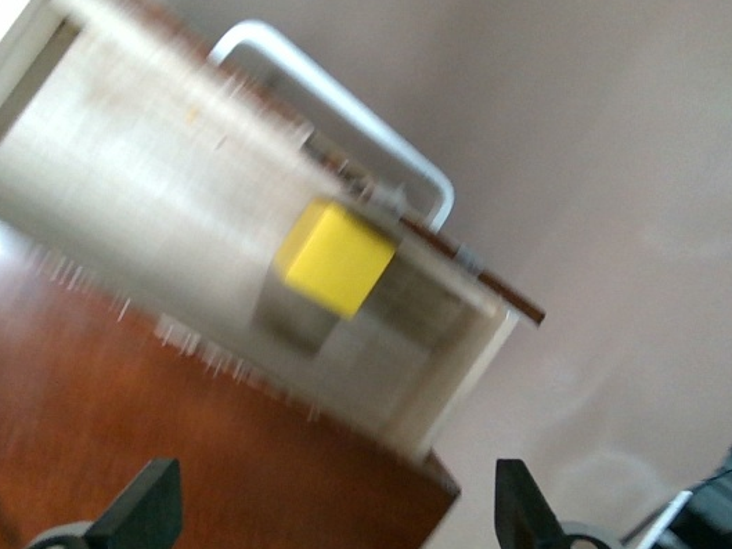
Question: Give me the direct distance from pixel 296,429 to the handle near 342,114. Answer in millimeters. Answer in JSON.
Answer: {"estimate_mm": 196}

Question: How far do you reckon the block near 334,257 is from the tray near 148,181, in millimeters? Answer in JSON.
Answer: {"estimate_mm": 119}

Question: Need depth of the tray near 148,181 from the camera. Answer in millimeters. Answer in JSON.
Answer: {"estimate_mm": 316}

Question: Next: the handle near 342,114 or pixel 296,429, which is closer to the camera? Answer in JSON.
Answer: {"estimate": "pixel 296,429"}

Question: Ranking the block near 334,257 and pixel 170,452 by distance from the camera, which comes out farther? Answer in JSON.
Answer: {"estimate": "block near 334,257"}

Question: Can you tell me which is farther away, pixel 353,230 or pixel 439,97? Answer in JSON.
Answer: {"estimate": "pixel 439,97"}

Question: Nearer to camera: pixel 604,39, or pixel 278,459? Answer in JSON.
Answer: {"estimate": "pixel 278,459"}

